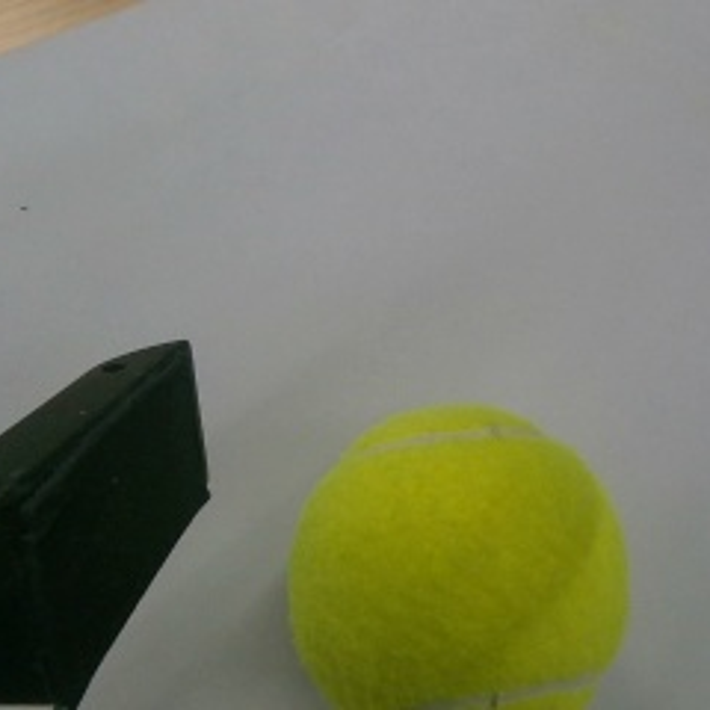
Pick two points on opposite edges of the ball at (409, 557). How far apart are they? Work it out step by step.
Real size ≈ 6.0 cm
Endpoints: (291, 557), (625, 557)
Size in pixels = 625 - 291 = 334 px
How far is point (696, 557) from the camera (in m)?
0.181
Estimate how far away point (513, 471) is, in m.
0.107
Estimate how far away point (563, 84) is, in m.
0.252
